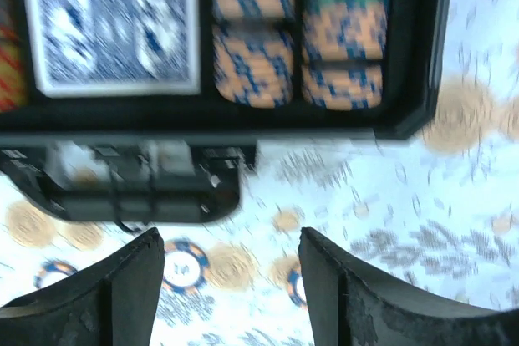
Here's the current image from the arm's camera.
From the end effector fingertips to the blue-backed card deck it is 121mm.
